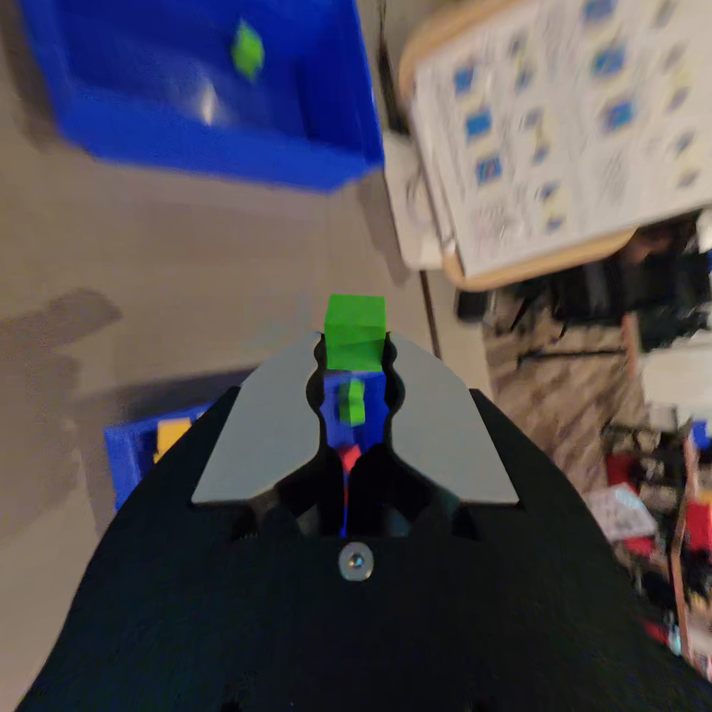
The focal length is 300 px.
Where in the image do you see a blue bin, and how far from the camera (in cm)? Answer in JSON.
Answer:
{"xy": [127, 454], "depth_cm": 23.1}

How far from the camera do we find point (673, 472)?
3.18 m

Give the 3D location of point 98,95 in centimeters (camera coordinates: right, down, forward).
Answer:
(-16.8, -17.0, 19.5)

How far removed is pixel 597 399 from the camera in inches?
140.81

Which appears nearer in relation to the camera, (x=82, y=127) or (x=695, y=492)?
(x=82, y=127)

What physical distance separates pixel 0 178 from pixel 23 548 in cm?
28.6

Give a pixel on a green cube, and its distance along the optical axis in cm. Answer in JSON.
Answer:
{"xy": [354, 327], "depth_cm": 11.9}

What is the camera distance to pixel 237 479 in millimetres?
67

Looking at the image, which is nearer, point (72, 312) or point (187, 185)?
point (72, 312)

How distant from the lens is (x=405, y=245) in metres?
0.52

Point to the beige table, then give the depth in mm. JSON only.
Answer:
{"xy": [193, 250], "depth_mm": 314}

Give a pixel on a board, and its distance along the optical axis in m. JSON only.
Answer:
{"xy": [559, 127], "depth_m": 0.365}

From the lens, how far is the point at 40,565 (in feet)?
0.76

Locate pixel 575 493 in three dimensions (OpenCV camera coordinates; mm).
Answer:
(48, 30, 65)

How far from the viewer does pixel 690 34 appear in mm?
326

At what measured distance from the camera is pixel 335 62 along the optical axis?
37.3 cm

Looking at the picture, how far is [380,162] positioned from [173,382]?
0.34 m

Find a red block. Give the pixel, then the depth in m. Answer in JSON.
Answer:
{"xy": [348, 454], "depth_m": 0.390}

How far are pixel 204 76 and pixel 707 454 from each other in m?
4.97

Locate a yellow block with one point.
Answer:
(169, 435)

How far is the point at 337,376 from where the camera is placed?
0.31 metres

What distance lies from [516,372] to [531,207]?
2.20 meters

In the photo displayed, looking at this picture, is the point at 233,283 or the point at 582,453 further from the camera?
the point at 582,453
